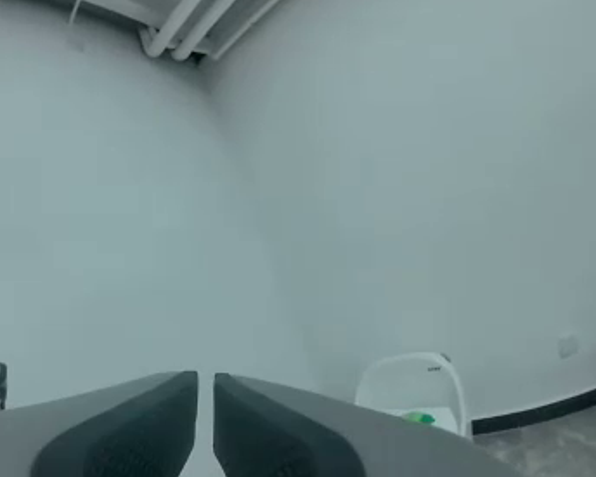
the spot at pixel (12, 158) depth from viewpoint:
0.5 m
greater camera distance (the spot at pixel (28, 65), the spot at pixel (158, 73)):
the spot at pixel (158, 73)
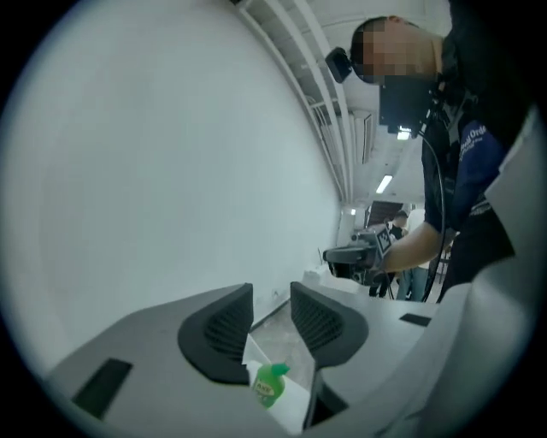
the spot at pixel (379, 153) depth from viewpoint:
2.8 m
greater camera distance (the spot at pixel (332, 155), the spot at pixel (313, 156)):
the spot at pixel (332, 155)
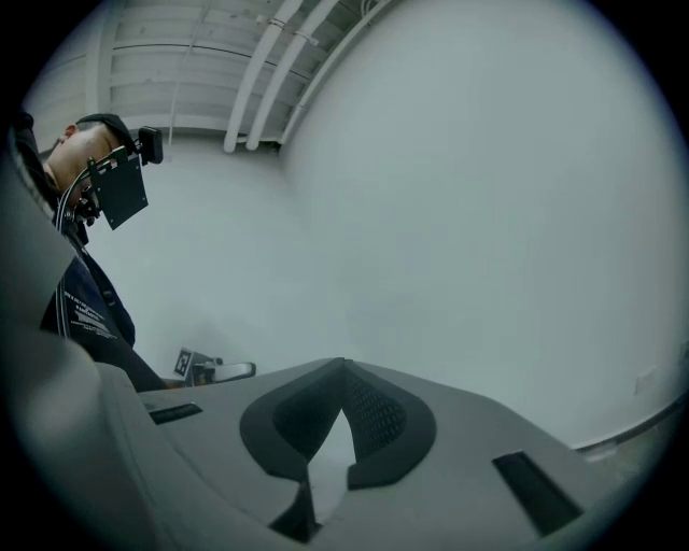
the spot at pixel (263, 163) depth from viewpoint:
1.4 m
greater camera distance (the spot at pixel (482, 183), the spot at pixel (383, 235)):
the spot at pixel (383, 235)
